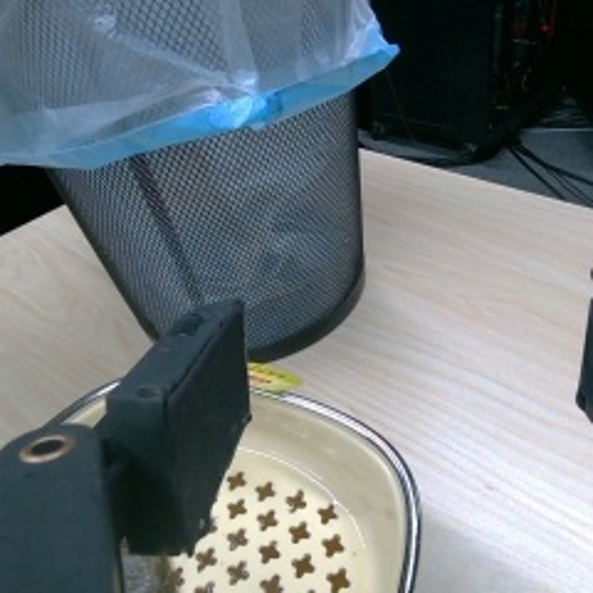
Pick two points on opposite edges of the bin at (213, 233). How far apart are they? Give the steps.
Actual size: about 17.5 cm
Opposite edges: (113, 278), (361, 214)
Size in pixels = sqrt((361 - 113)^2 + (278 - 214)^2) = 256 px
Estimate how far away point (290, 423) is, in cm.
19.3
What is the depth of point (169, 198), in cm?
28.7
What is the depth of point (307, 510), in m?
0.187
